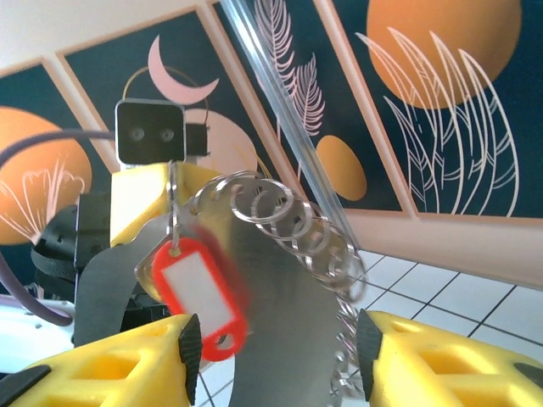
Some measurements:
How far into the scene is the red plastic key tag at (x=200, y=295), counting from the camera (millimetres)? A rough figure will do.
approximately 123 mm
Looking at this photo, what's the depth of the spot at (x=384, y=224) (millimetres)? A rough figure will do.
approximately 792 mm
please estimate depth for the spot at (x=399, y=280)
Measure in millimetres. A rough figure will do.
approximately 699 mm
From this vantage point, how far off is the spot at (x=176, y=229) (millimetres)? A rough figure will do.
approximately 128 mm
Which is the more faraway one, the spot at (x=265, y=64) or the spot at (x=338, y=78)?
the spot at (x=265, y=64)
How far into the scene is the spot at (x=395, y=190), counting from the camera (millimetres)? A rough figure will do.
approximately 702 mm
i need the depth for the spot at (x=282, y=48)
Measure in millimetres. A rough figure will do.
approximately 764 mm
